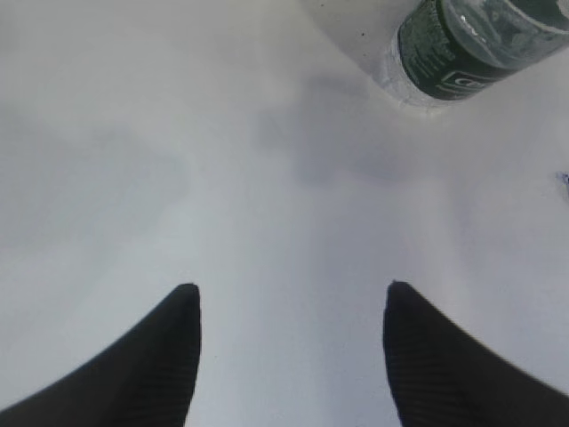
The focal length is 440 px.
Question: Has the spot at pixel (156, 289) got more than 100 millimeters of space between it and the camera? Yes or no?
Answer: Yes

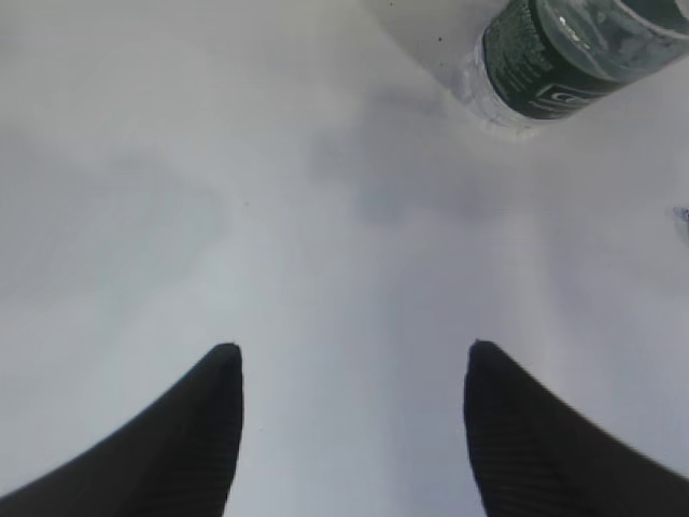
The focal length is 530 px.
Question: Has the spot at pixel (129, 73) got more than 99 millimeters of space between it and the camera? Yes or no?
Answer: Yes

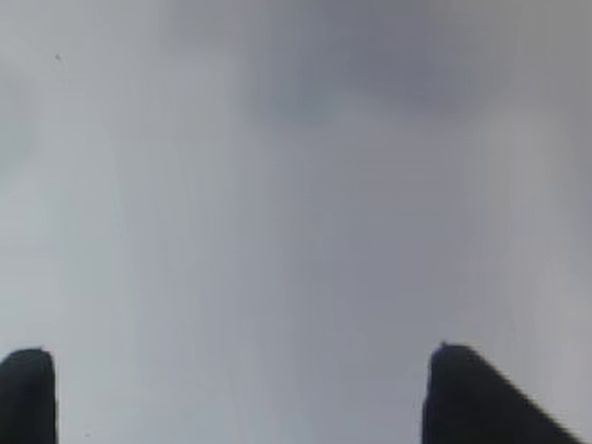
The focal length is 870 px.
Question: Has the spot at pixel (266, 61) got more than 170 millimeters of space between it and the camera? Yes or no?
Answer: Yes

